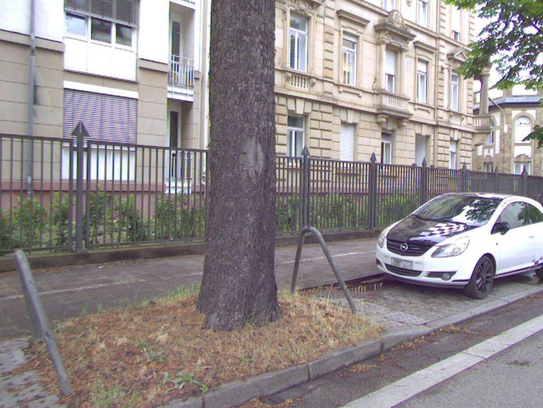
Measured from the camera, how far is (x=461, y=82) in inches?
1056

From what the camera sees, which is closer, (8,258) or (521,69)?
(8,258)

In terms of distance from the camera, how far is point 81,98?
526 inches

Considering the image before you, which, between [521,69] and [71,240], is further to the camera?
[521,69]

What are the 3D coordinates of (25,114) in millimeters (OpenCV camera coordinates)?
(-6391, -2243, 12411)

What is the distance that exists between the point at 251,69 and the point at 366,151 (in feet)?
59.1

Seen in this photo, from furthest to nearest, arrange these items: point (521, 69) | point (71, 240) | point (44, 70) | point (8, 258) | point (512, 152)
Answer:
1. point (512, 152)
2. point (44, 70)
3. point (521, 69)
4. point (71, 240)
5. point (8, 258)

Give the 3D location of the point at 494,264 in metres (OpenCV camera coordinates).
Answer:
(3.23, 0.85, 6.72)

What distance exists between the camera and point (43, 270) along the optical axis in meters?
7.11

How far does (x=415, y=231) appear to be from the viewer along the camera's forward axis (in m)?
6.85

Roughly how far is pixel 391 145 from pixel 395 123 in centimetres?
109

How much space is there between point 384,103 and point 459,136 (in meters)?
7.63

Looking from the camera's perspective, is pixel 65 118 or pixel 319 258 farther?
pixel 65 118

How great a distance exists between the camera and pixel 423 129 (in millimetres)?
24475

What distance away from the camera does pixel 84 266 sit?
24.6 ft

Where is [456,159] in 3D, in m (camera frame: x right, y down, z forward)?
(10.89, -2.49, 27.14)

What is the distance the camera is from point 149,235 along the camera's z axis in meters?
8.87

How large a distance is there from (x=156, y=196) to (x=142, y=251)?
1.30m

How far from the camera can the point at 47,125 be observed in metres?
12.8

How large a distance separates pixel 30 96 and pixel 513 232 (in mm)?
11662

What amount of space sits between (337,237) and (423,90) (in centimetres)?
1656

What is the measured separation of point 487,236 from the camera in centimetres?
667

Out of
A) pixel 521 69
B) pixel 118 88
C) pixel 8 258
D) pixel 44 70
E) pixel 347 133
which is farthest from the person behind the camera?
pixel 347 133
